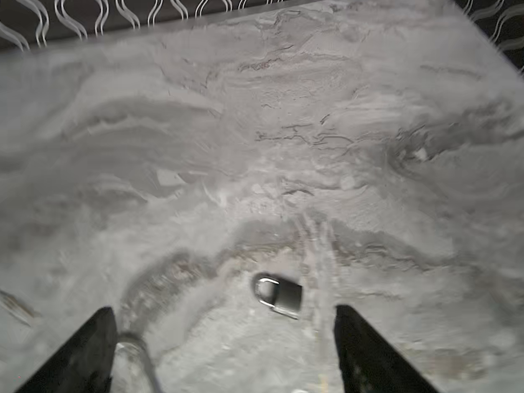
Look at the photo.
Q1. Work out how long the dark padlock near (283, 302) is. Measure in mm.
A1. 52 millimetres

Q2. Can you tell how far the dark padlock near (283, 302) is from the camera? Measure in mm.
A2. 298 millimetres

